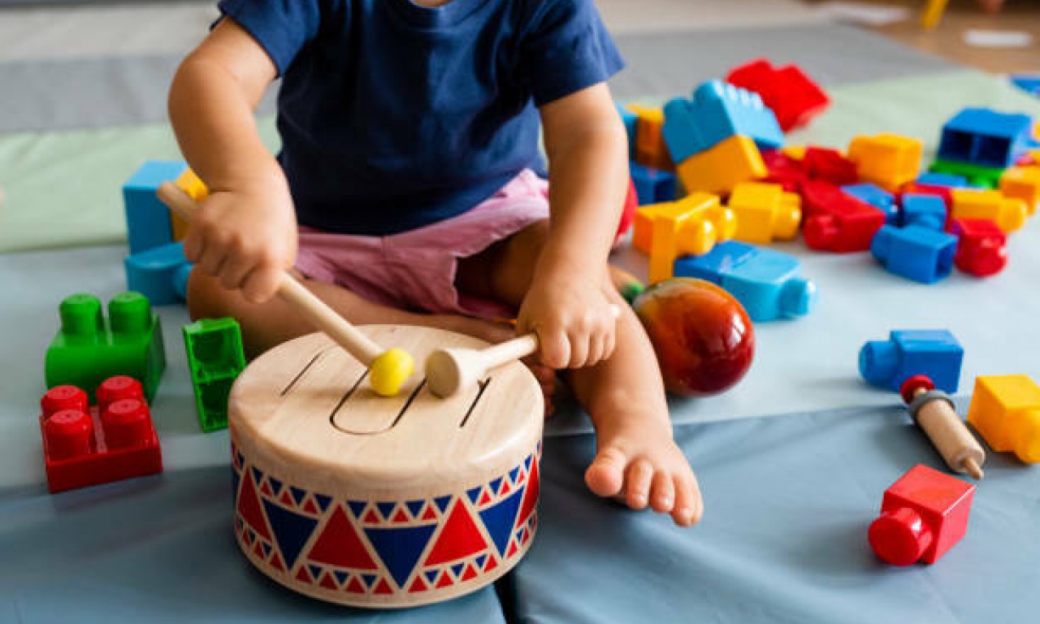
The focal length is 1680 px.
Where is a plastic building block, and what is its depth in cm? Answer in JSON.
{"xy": [754, 279], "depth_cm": 117.1}
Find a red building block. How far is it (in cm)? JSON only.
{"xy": [97, 435], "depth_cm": 96.9}
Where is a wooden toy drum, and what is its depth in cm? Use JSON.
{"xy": [381, 472], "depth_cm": 81.6}
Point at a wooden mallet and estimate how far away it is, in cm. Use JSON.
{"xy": [320, 315], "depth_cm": 87.6}
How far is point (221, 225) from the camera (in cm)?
84.4
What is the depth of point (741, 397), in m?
1.06
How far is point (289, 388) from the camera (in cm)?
88.0
